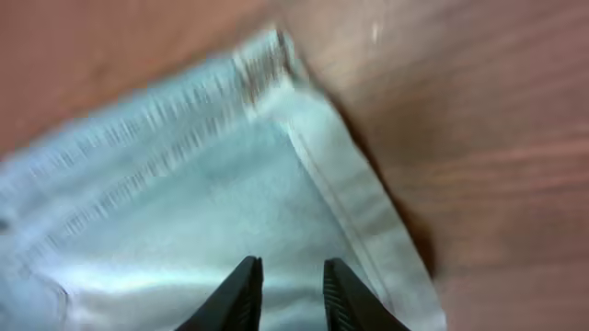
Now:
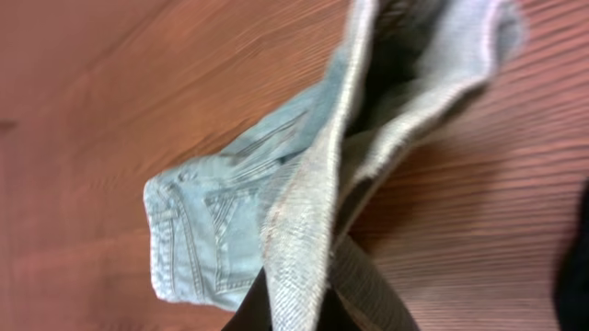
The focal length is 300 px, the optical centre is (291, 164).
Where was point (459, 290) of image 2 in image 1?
out of view
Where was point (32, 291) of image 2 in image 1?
out of view
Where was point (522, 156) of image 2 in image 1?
out of view
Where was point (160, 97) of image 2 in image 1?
out of view
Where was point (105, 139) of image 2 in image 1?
out of view
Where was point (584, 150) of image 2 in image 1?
out of view
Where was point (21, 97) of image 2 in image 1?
out of view
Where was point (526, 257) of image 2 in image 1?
out of view
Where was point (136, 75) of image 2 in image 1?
out of view
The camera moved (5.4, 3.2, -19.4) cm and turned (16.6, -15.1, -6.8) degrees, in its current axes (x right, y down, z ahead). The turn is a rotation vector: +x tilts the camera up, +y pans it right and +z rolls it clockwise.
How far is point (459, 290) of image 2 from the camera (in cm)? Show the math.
Match in image 1: out of view, so can't triangulate
Estimated depth ≈ 27.9 cm
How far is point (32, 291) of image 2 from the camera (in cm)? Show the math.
Match in image 1: out of view, so can't triangulate
Estimated depth ≈ 77.0 cm
